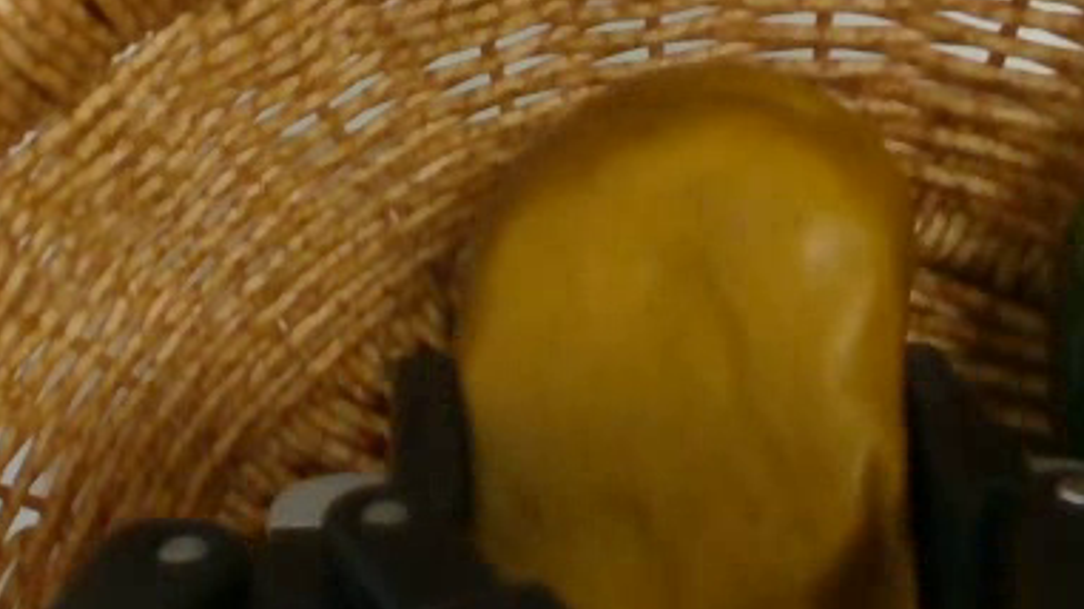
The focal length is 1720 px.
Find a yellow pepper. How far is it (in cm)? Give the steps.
Position in the image: (684, 308)
Edge pixels: (465, 390), (900, 381)
Span in the image = sqrt((900 - 465)^2 + (390 - 381)^2) = 435 px
True span ≈ 4.4 cm
Distance = focal length * true span / span in the image = 1720 * 4.4 / 435 = 17.4 cm
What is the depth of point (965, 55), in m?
0.22
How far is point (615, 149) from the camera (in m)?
0.18
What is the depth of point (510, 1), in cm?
22.0
